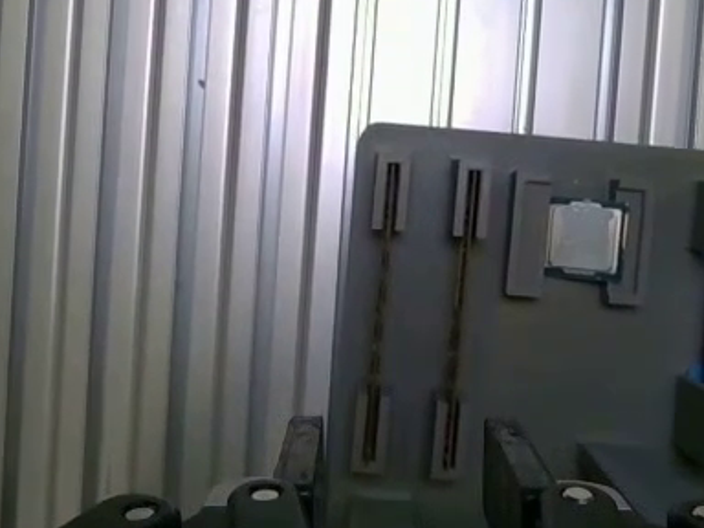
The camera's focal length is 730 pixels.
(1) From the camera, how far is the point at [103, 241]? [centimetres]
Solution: Around 35.1 cm
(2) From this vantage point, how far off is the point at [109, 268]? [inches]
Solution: Around 13.8 in
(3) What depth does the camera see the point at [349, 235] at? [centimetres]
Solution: Around 34.4 cm
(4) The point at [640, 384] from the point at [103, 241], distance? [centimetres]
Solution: Around 26.6 cm
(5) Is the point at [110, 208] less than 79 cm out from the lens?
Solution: Yes
